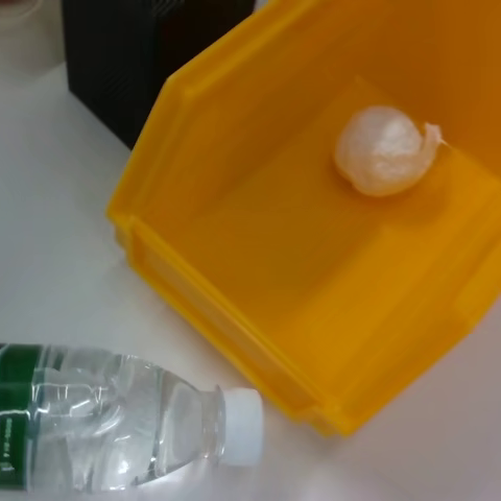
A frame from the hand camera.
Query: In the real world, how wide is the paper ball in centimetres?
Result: 5.0 cm.
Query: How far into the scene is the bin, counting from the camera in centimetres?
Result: 35.0 cm.
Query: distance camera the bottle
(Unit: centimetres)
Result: 25.3 cm.
